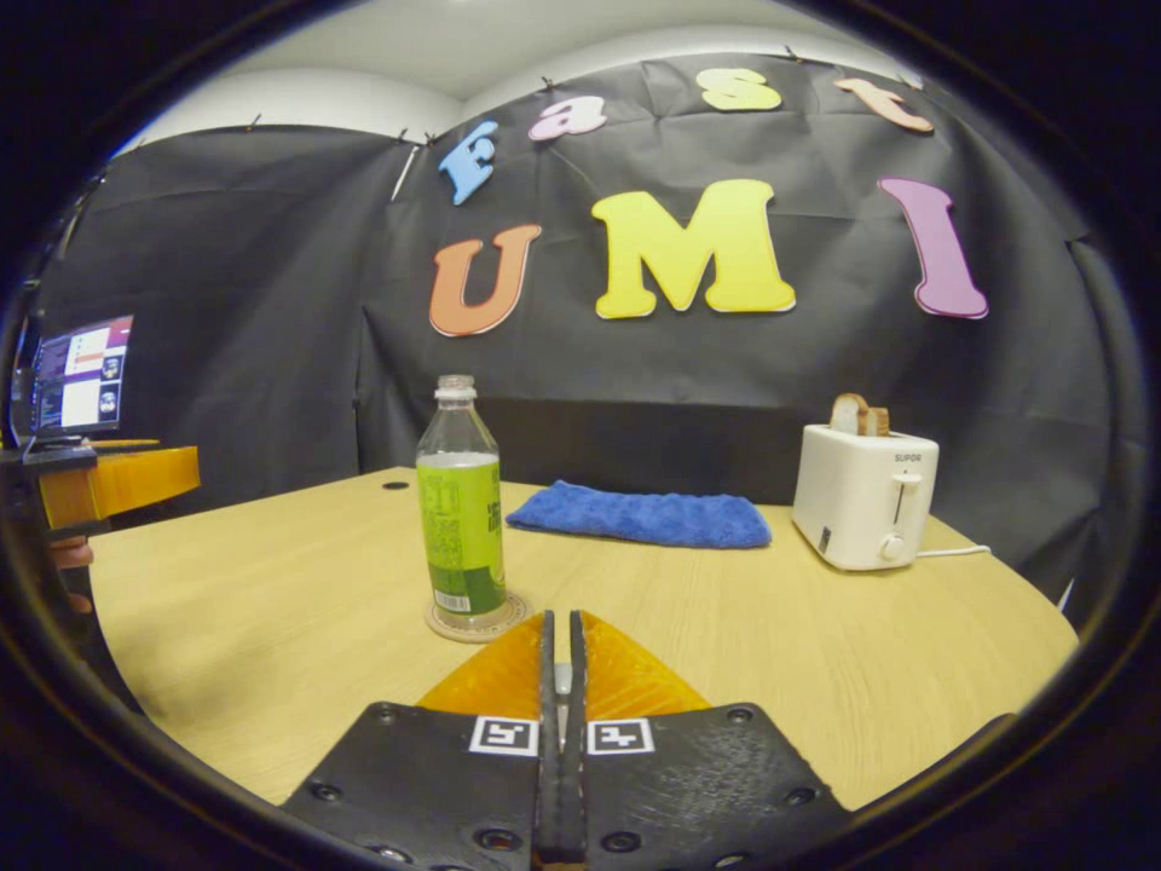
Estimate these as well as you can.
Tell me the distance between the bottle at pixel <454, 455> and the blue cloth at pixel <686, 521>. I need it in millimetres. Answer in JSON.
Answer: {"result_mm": 363}
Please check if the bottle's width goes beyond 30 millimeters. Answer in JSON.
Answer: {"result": true}
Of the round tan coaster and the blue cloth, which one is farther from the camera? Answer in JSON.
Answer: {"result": "blue cloth"}
